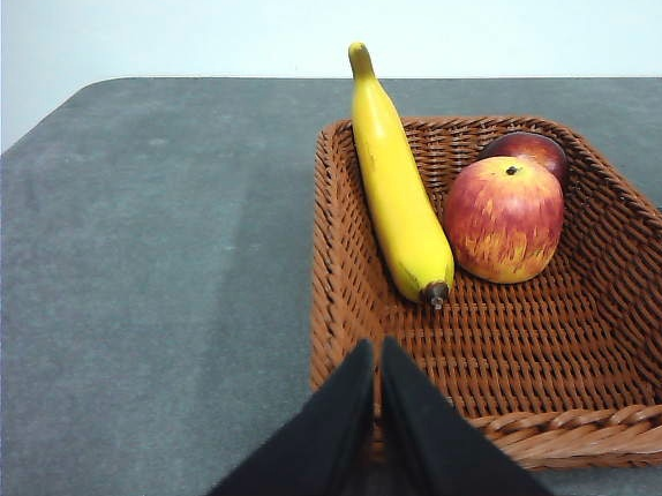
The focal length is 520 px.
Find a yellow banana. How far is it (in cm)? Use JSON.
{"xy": [398, 193], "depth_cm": 32.8}
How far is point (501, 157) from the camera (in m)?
0.325
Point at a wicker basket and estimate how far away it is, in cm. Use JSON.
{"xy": [646, 298], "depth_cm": 27.8}
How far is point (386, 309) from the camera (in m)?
0.300
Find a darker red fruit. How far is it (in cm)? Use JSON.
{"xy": [531, 150], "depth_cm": 35.3}
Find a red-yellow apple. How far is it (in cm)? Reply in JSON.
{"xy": [504, 219], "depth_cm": 29.0}
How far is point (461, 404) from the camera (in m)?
0.249
